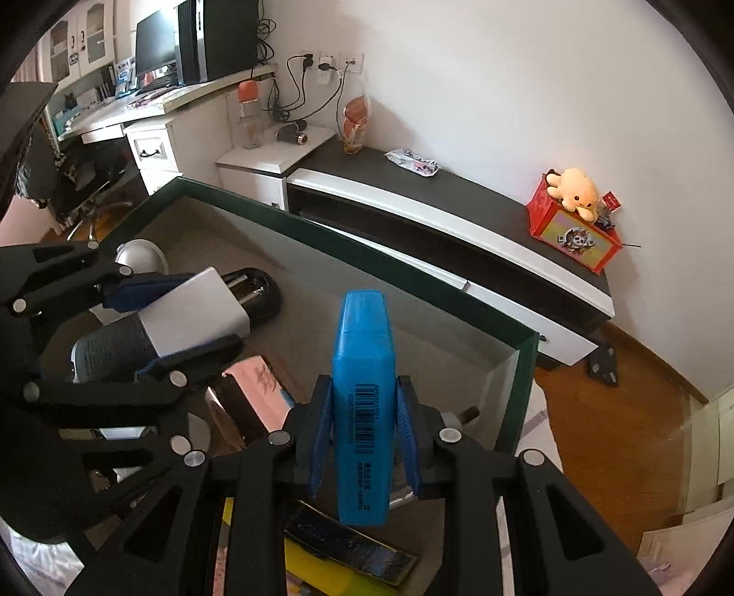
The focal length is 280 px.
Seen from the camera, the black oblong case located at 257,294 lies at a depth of 7 inches.
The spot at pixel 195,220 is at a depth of 8 inches.
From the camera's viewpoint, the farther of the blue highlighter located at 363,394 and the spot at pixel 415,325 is the spot at pixel 415,325.
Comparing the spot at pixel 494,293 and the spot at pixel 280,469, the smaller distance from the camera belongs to the spot at pixel 280,469.
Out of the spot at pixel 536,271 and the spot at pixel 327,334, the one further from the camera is the spot at pixel 536,271.
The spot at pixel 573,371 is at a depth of 39 inches.
